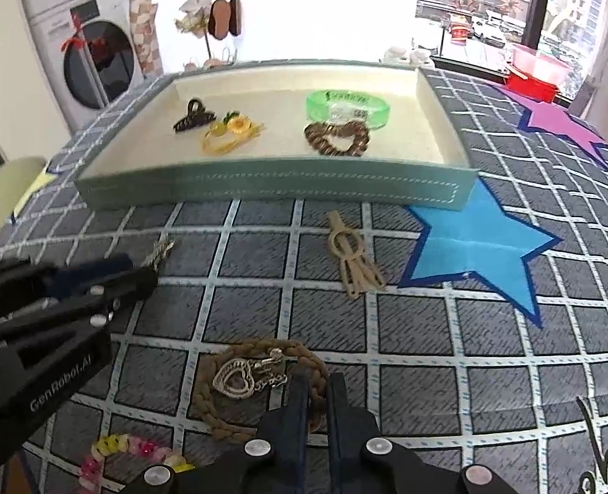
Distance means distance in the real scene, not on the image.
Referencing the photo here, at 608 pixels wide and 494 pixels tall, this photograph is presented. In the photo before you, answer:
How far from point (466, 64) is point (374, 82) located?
1.779 metres

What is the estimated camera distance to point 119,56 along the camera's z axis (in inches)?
51.28

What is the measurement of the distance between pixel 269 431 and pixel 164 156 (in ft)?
0.833

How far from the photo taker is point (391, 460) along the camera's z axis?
0.190 feet

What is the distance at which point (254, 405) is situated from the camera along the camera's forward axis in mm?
127

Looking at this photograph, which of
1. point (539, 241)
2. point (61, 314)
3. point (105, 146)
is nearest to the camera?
point (61, 314)

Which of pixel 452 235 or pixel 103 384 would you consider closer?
pixel 103 384

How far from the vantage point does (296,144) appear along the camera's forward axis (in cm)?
25.2

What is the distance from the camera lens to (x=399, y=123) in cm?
27.8

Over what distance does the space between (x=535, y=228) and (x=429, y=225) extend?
8.7 cm

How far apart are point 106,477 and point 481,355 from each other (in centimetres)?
19.3

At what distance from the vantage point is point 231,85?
1.120ft

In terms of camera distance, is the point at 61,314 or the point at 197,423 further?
the point at 197,423

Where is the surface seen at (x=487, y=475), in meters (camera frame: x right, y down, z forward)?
(0.040, 0.047, 0.049)

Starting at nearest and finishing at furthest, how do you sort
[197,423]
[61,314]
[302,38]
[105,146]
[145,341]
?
[61,314]
[197,423]
[145,341]
[105,146]
[302,38]

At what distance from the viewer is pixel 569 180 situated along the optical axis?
231 millimetres

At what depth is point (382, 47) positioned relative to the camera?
1.529 m

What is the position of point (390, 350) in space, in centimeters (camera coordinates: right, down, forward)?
(4.0, 4.7, 14.1)

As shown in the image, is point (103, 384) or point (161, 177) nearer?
point (103, 384)

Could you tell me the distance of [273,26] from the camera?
151.0cm

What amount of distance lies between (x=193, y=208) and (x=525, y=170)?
0.277 metres

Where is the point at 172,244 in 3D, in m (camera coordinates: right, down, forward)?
(-0.083, -0.003, 0.193)

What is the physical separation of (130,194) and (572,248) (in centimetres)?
32.6
